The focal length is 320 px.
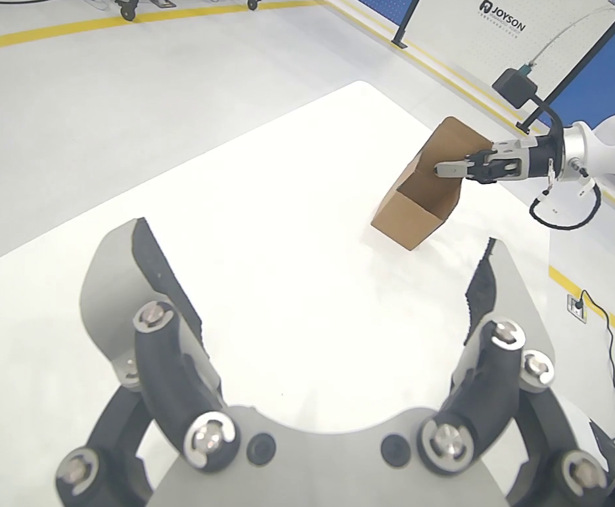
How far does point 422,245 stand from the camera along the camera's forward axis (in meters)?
0.510

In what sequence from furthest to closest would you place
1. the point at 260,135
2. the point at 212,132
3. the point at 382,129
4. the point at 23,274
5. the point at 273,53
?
1. the point at 273,53
2. the point at 212,132
3. the point at 382,129
4. the point at 260,135
5. the point at 23,274

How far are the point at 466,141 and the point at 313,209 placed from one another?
0.792 feet

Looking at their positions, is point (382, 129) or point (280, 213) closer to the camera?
point (280, 213)

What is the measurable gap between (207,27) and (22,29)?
0.949 meters

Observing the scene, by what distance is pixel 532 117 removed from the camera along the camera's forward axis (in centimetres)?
251.2

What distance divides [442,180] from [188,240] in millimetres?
368

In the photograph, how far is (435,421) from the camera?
61mm

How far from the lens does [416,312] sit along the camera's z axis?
0.435m

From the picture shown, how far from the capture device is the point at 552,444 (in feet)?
0.216

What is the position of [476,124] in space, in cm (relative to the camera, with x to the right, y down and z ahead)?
(136.4, -104.2, 235.5)

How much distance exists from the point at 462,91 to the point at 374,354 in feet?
10.169

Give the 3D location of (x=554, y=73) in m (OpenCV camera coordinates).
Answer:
(2.041, -1.477, 2.255)

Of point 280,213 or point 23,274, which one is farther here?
point 280,213

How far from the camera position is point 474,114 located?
2.449 metres

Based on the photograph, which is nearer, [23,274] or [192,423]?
[192,423]

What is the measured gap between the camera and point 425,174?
0.462 meters

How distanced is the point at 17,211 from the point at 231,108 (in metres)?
0.957

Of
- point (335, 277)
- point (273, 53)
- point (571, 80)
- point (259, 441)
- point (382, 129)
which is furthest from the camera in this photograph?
point (571, 80)

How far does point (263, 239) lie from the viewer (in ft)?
1.356

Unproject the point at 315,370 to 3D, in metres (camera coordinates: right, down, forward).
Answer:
(0.009, 0.125, 0.347)

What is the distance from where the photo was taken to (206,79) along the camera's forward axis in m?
1.576

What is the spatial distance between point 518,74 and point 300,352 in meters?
0.398
